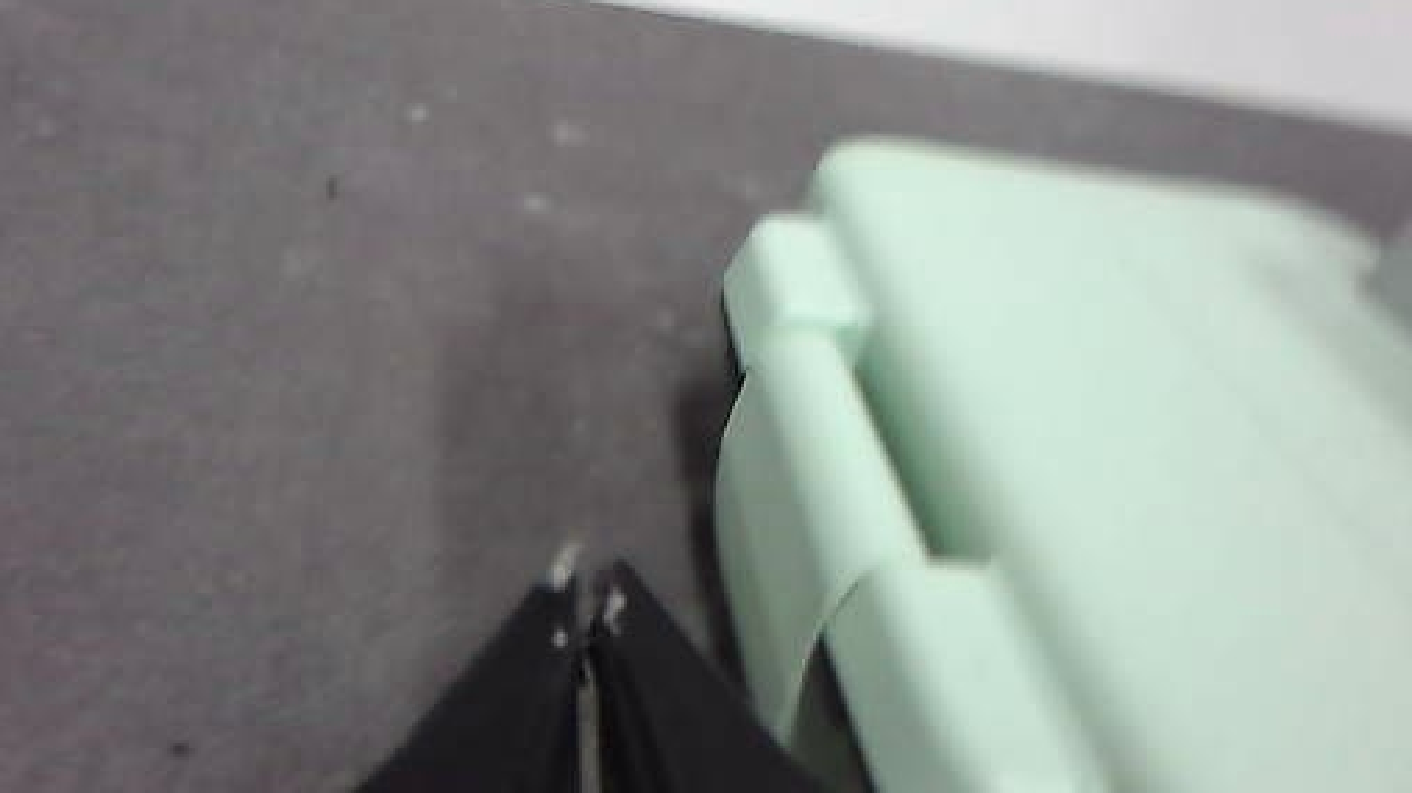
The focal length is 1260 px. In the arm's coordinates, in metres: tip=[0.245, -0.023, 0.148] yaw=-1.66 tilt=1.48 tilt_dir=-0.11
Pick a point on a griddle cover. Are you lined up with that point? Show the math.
Griddle cover: pixel (1126, 474)
Going straight down, the gripper lands: below the image
Error right in the image ~ 0.106 m
Error up in the image ~ 0.098 m
Image right, in the arm's axes = (cos(yaw), sin(yaw)) = (cos(-1.66), sin(-1.66)) = (-0.089, -0.996)
Image up, in the arm's axes = (-sin(yaw), cos(yaw)) = (0.996, -0.089)
Move = error right * image right + error up * image up = 0.106 * (-0.089, -0.996) + 0.098 * (0.996, -0.089) = (0.088, -0.114) m
New position = tip + move = (0.245, -0.023) + (0.088, -0.114) = (0.333, -0.137) m
Distance to move = sqrt(0.088**2 + (-0.114)**2) = 0.144 m
Lined up (within 0.02 m)? 0.144 >= 0.02, so no
